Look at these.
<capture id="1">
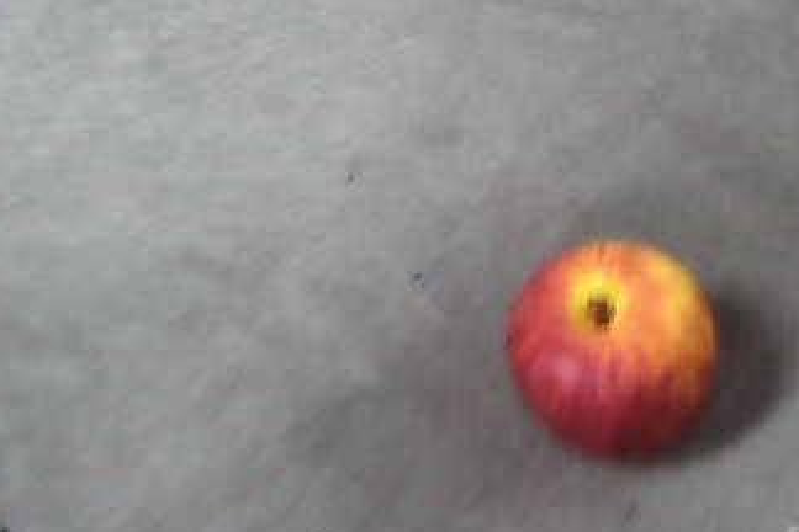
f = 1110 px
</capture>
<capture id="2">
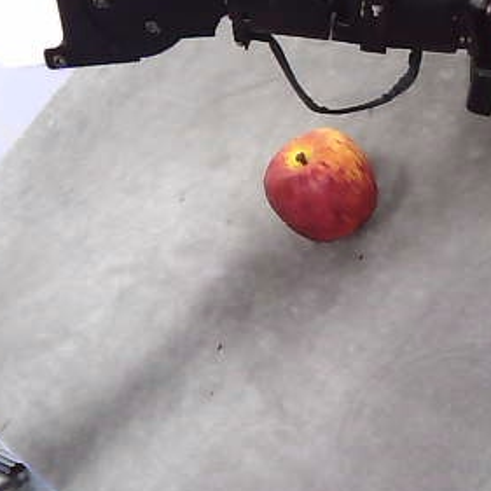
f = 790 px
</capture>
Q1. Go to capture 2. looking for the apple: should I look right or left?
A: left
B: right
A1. B

